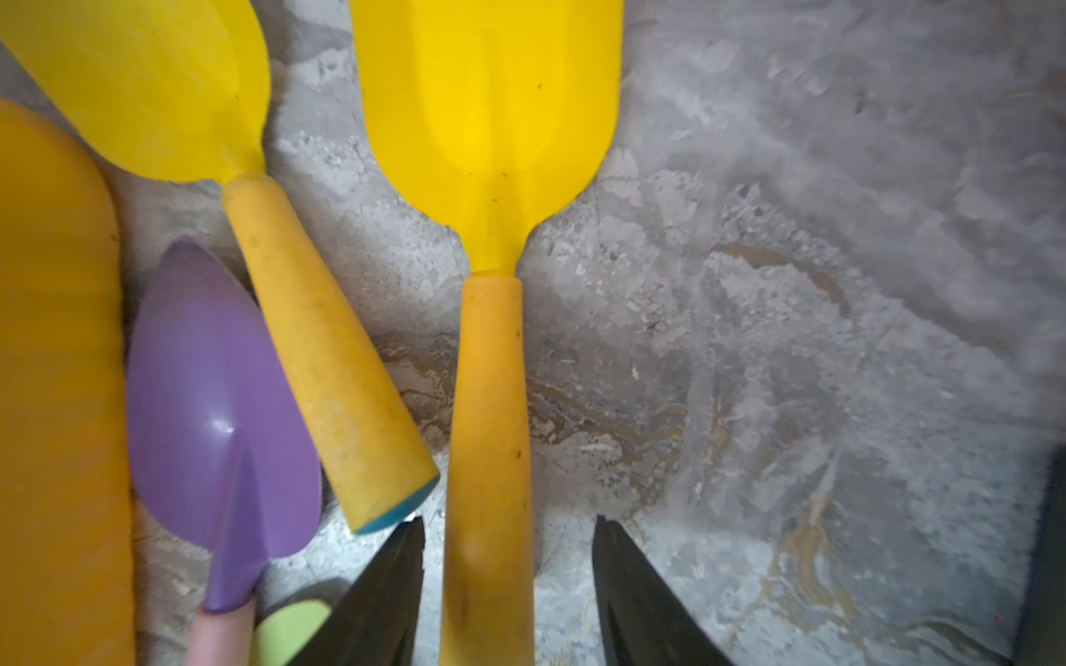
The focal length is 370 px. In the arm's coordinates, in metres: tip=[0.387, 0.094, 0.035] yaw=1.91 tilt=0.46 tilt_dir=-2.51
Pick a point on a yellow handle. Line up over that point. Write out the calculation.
Yellow handle: pixel (486, 614)
Going straight down, the gripper lands at: (514, 541)
Offset right in the image ≈ -0.006 m
Offset up in the image ≈ -0.013 m
Image right, in the arm's axes = (cos(yaw), sin(yaw)) = (cos(1.91), sin(1.91)) = (-0.333, 0.943)
Image up, in the arm's axes = (-sin(yaw), cos(yaw)) = (-0.943, -0.333)
Move = offset right × image right + offset up × image up = -0.006 × (-0.333, 0.943) + (-0.013) × (-0.943, -0.333) = (0.014, -0.001) m
Goal = tip + move = (0.387, 0.094) + (0.014, -0.001) = (0.401, 0.093) m
Distance to move = √(0.014² + (-0.001)²) = 0.014 m
Lined up before moving (within 0.02 m)? 0.014 < 0.02, so yes
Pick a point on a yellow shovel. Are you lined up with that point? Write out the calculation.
Yellow shovel: pixel (490, 79)
Going straight down, the gripper lands at: (514, 541)
Offset right in the image ≈ -0.010 m
Offset up in the image ≈ 0.116 m
Image right, in the arm's axes = (cos(yaw), sin(yaw)) = (cos(1.91), sin(1.91)) = (-0.333, 0.943)
Image up, in the arm's axes = (-sin(yaw), cos(yaw)) = (-0.943, -0.333)
Move = offset right × image right + offset up × image up = -0.010 × (-0.333, 0.943) + 0.116 × (-0.943, -0.333) = (-0.106, -0.048) m
Goal = tip + move = (0.387, 0.094) + (-0.106, -0.048) = (0.281, 0.046) m
Distance to move = √((-0.106)² + (-0.048)²) = 0.116 m
Lined up (within 0.02 m)? 0.116 ≥ 0.02, so no
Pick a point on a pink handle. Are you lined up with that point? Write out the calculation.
Pink handle: pixel (220, 641)
Going straight down, the gripper lands at: (514, 541)
Offset right in the image ≈ -0.098 m
Offset up in the image ≈ -0.047 m
Image right, in the arm's axes = (cos(yaw), sin(yaw)) = (cos(1.91), sin(1.91)) = (-0.333, 0.943)
Image up, in the arm's axes = (-sin(yaw), cos(yaw)) = (-0.943, -0.333)
Move = offset right × image right + offset up × image up = -0.098 × (-0.333, 0.943) + (-0.047) × (-0.943, -0.333) = (0.077, -0.077) m
Goal = tip + move = (0.387, 0.094) + (0.077, -0.077) = (0.464, 0.017) m
Distance to move = √(0.077² + (-0.077)²) = 0.109 m
Lined up (within 0.02 m)? 0.109 ≥ 0.02, so no
